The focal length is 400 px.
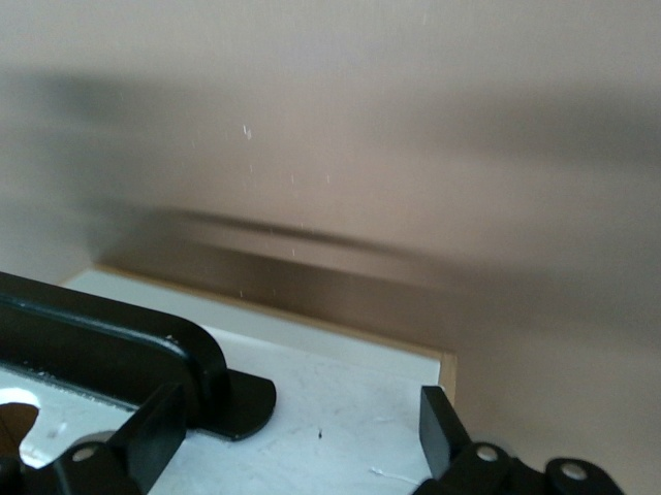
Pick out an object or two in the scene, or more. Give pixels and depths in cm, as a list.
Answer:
- panel (341, 413): 20.1 cm

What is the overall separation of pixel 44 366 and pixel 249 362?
0.327ft

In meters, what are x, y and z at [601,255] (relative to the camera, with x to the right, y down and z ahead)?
(0.157, 0.004, 0.232)

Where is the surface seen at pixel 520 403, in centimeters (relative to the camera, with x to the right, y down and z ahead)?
(14.2, 11.8, 30.1)

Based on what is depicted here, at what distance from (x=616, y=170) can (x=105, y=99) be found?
0.331 meters

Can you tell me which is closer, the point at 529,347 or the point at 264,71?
the point at 264,71

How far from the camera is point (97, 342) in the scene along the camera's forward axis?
176mm

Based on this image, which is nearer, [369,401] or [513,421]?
[369,401]

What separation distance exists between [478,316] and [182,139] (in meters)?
0.243

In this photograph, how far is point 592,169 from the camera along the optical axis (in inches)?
8.36

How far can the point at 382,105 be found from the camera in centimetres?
23.0

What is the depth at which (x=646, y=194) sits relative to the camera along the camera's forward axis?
0.689 ft

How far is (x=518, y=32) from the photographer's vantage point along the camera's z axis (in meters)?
0.194

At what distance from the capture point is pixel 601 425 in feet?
0.944

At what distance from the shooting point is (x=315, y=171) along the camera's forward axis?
26.3 cm

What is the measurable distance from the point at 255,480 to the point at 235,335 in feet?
0.345

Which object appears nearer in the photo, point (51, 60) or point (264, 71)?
point (264, 71)

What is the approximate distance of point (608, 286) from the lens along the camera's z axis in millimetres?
239
